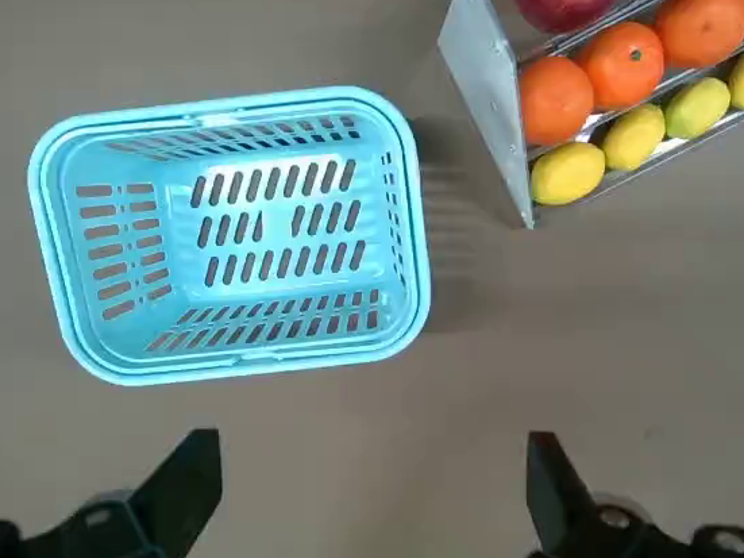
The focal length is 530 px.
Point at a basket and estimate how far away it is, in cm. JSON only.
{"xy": [234, 368], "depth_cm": 45.6}
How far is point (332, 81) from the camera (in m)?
0.590
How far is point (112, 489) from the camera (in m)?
0.667
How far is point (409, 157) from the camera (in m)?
0.433
